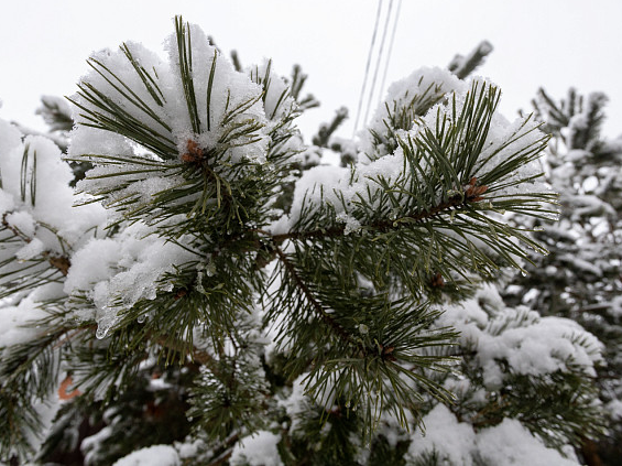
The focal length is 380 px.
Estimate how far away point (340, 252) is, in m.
0.221
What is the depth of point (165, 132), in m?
0.182
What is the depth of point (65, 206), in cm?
26.6
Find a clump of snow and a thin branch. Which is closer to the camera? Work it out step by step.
Clump of snow: at (520, 339), depth ≈ 38.7 cm
Thin branch: at (314, 300), depth ≈ 24.1 cm
Comparison: 24.1 < 38.7
Closer: thin branch
